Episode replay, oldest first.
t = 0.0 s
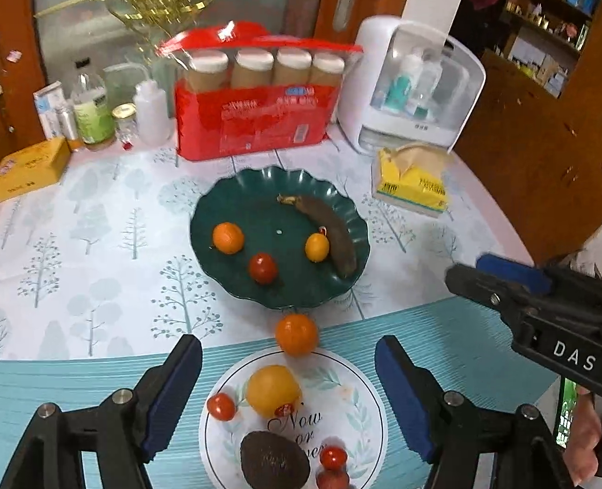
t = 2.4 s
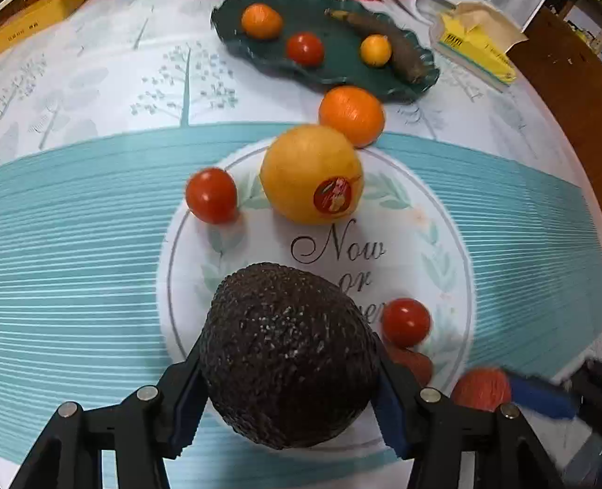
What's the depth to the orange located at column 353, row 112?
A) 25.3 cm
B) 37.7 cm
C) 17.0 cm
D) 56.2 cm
C
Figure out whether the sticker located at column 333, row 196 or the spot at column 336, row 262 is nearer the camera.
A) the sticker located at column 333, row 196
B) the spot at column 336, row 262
A
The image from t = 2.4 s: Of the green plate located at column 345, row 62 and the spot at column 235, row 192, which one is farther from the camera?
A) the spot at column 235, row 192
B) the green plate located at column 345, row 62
B
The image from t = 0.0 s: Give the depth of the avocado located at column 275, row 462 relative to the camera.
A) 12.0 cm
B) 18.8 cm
B
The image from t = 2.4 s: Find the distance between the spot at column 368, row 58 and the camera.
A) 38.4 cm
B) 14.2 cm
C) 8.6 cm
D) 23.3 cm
D
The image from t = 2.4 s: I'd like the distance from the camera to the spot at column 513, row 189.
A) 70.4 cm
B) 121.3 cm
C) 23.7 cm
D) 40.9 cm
C
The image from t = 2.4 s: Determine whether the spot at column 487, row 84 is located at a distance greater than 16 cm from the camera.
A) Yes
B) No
A
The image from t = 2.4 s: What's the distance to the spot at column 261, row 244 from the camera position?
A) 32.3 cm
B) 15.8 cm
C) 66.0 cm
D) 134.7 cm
B
